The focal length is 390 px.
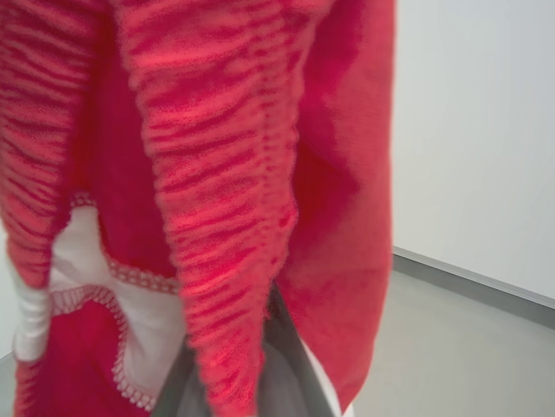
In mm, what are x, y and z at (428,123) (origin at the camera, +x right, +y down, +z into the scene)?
(273, -151, 764)

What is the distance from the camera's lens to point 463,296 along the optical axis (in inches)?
35.00

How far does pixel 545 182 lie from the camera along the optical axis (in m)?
0.680

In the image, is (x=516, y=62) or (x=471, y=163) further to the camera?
(x=471, y=163)

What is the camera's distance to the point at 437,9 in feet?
2.265

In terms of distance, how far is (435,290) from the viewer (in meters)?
0.917

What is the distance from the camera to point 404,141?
80.2 cm

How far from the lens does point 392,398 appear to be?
2.191ft

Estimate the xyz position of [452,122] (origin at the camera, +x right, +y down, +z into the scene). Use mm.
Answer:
(305, -147, 739)

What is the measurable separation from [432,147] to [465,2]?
0.230 metres

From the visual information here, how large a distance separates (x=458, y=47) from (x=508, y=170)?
220 millimetres

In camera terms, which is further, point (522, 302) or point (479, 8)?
point (522, 302)

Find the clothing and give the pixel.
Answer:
[197,151]

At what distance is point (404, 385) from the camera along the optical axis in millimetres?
691

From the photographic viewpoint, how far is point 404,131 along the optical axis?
0.794m

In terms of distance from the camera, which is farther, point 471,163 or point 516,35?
point 471,163

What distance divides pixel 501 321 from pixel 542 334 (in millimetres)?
72

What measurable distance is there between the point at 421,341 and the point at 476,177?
0.330m
